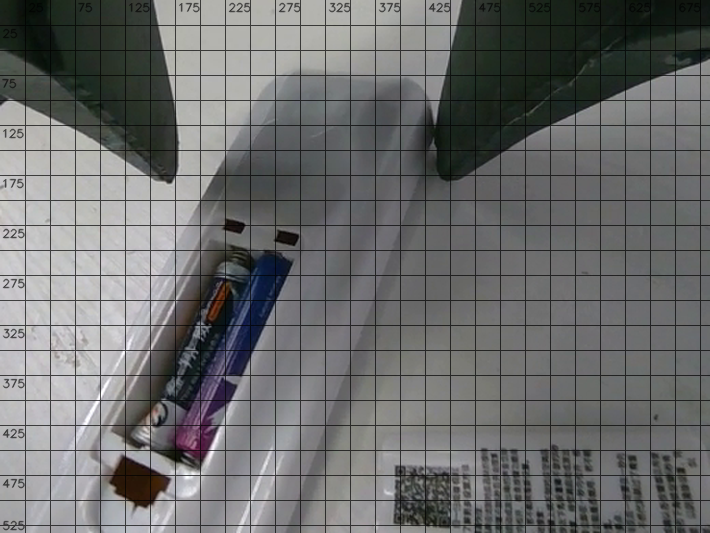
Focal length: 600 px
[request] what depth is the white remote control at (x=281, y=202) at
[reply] 0.130 m
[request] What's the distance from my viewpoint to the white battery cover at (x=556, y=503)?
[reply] 0.111 m
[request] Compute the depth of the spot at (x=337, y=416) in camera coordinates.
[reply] 0.126 m
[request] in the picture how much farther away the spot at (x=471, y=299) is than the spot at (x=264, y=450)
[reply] 0.023 m
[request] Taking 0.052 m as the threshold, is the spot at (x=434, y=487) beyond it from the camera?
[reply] yes
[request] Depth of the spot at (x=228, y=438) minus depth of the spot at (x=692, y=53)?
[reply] 0.034 m
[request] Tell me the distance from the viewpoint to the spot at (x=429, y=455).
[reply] 0.119 m
